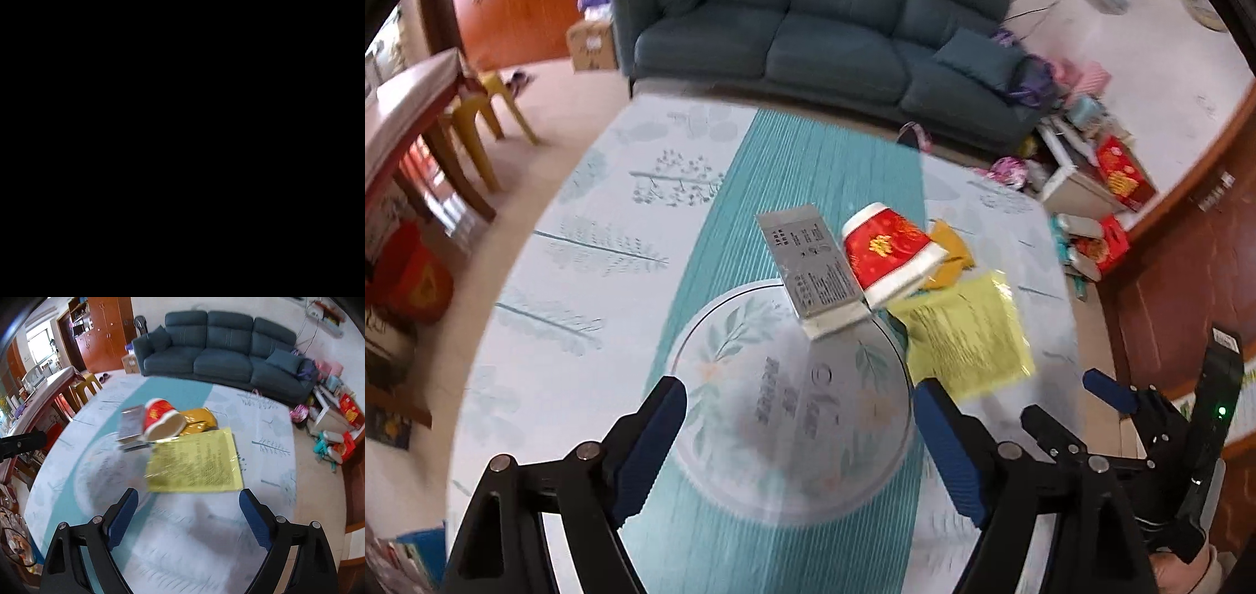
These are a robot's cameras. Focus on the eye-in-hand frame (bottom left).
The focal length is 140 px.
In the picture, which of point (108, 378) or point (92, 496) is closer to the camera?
point (92, 496)

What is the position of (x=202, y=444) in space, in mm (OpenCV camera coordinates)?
(27, -17, 272)

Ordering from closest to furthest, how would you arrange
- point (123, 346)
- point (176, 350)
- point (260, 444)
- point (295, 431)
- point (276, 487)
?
point (276, 487) < point (260, 444) < point (295, 431) < point (176, 350) < point (123, 346)

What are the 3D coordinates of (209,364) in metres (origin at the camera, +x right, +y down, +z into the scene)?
(0.215, -0.916, 1.240)

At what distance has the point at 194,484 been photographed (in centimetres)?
23.6

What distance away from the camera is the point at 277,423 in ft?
1.08

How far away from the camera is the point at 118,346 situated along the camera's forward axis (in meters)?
1.75

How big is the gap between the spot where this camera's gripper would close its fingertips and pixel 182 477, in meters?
0.11

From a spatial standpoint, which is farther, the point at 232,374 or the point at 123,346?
the point at 123,346

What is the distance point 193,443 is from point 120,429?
0.578 ft

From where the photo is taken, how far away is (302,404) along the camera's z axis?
118.5 cm

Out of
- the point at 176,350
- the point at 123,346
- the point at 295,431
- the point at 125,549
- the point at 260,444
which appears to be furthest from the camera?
the point at 123,346

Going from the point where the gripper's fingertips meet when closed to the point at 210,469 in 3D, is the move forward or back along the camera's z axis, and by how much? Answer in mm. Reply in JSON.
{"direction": "forward", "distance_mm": 117}

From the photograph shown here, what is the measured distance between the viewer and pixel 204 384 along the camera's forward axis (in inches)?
16.80

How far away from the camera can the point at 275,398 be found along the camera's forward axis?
1.27 m

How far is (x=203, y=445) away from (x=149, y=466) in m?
0.11

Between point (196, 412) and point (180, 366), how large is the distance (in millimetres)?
1329

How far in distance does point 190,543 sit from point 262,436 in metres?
0.28

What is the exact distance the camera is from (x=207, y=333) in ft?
4.53

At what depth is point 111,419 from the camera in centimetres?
36.0

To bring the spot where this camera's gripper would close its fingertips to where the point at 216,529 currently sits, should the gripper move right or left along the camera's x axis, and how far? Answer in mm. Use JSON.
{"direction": "right", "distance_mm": 46}

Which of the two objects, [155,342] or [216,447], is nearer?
[216,447]

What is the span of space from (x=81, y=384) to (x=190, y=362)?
1297 millimetres

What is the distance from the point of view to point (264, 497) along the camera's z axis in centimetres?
22.9

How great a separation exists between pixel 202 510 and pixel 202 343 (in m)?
2.05

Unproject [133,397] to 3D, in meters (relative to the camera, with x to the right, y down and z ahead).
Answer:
(-0.182, -0.180, 0.408)

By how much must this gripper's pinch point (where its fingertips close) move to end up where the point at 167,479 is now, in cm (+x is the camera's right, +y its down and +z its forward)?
(-3.8, 1.0, 11.1)
